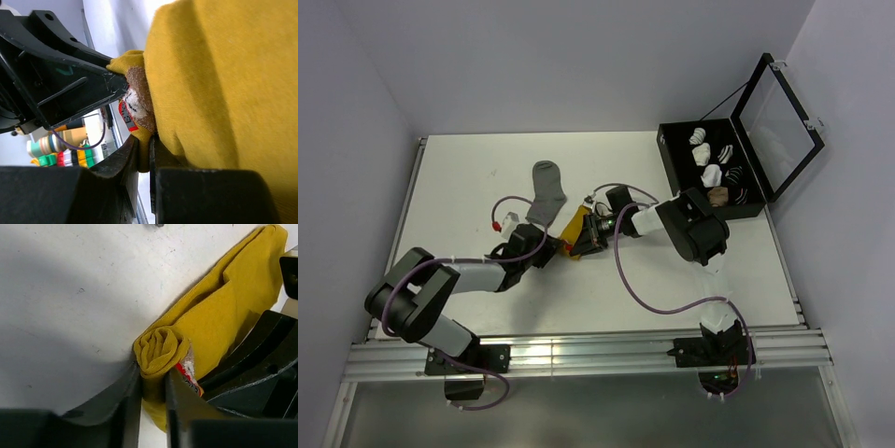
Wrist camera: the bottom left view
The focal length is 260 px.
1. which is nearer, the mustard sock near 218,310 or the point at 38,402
The point at 38,402.
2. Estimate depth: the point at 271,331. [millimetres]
194 mm.
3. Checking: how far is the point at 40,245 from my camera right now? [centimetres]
10.2 cm.
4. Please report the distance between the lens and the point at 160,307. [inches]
6.1 in.
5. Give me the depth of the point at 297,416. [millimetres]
173 mm.
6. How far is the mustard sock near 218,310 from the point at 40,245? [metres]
0.120 m.
